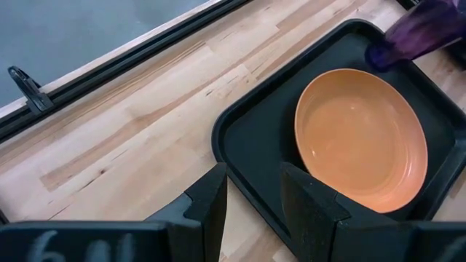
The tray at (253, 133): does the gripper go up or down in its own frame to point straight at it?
down
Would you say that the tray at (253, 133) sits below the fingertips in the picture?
no
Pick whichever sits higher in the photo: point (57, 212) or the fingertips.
the fingertips
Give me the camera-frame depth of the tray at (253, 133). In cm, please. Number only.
39.1
